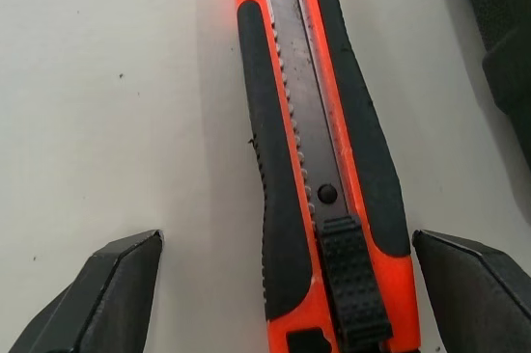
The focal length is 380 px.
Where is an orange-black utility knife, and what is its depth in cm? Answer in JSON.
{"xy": [341, 307], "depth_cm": 8.4}
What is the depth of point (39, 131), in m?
0.106
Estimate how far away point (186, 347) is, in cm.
9.8
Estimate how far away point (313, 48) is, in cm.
9.8
